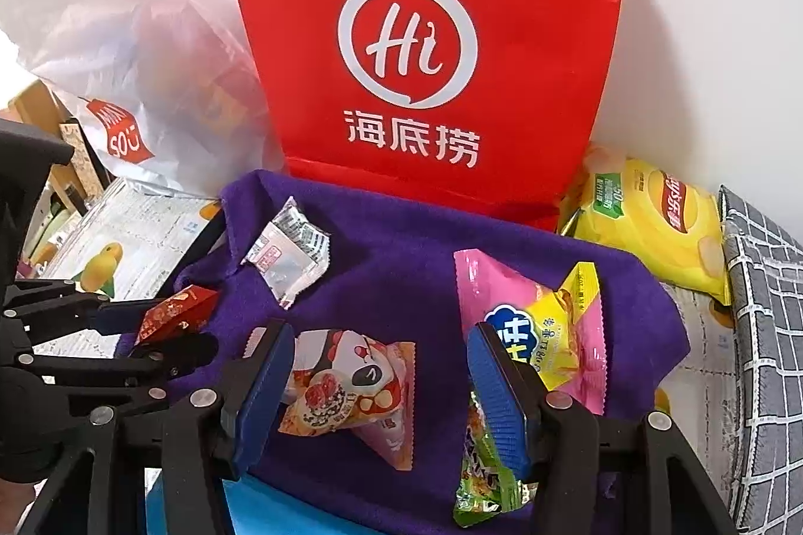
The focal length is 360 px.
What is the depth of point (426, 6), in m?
0.160
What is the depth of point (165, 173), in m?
0.300
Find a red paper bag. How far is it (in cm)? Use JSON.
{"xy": [433, 12], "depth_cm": 16.1}
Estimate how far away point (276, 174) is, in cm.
29.9
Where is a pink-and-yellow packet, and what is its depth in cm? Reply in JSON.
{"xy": [545, 324], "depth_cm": 16.0}
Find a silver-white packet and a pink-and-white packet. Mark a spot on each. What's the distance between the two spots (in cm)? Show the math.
Silver-white packet: pixel (289, 250), depth ≈ 25.7 cm
Pink-and-white packet: pixel (345, 383), depth ≈ 15.0 cm
Offset across the image ≈ 7.4 cm
Depth offset = 25.7 - 15.0 = 10.7 cm
Total distance = √(offset across the image² + depth offset²) = √(7.4² + 10.7²) = 13.0 cm
